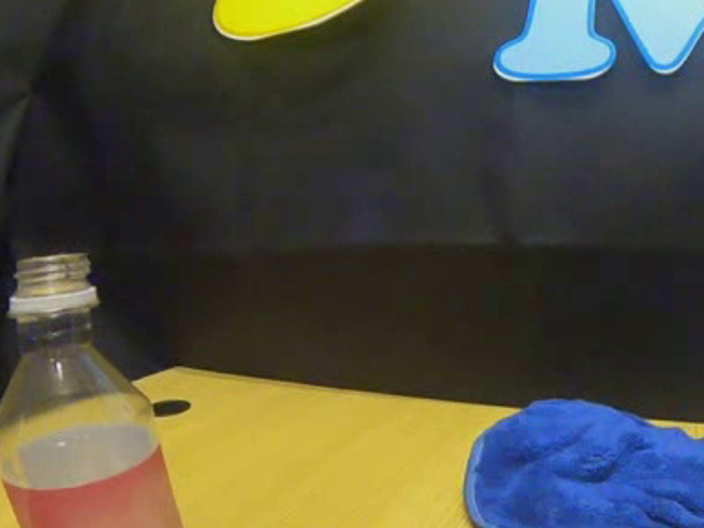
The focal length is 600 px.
Operator: From the camera's point of view, is the blue towel at <703, 494> more than 50 cm away?
Robot: No
Operator: hey which is further back, point <235, 124> or point <672, 57>
Robot: Point <235, 124>
Operator: Farther one, point <502, 48> or point <690, 472>?
Robot: Point <502, 48>
Operator: Point <137, 408> vs point <475, 184>: is the first one nearer the camera?
Robot: Yes
Operator: What's the range from the camera to point <546, 155>?
Robot: ~57.2 cm
Operator: what is distance between point <235, 124> and the blue towel at <703, 494>
Robot: ~69.4 cm
